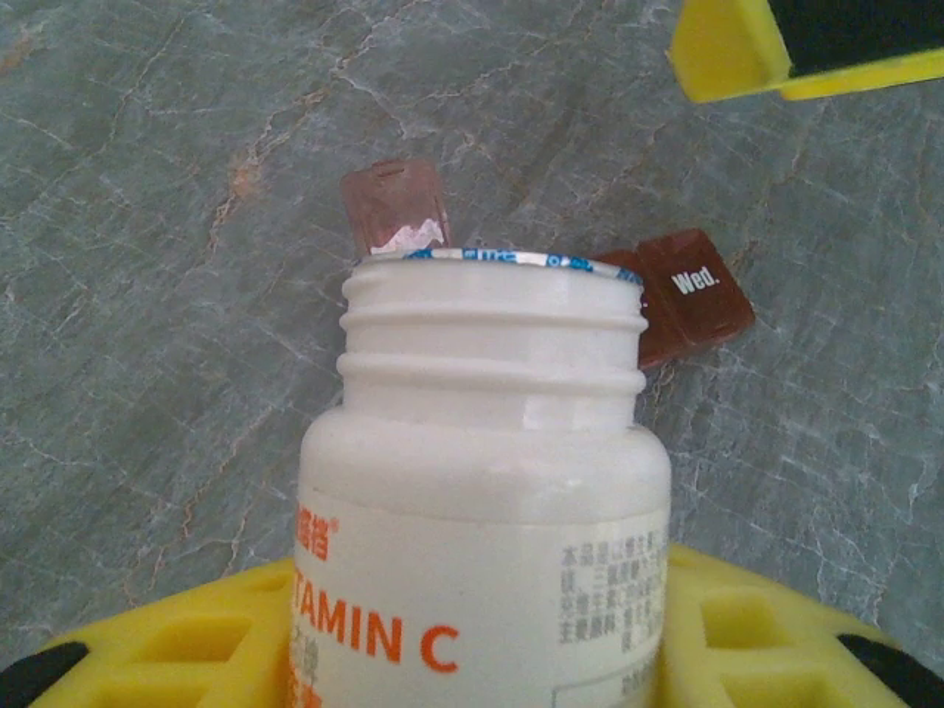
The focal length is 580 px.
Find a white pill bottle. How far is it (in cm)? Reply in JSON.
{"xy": [483, 524], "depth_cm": 5.4}
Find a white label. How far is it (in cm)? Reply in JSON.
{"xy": [418, 611], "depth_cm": 5.4}
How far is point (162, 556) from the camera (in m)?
0.154
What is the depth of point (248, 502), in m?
0.162
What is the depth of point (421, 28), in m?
0.247
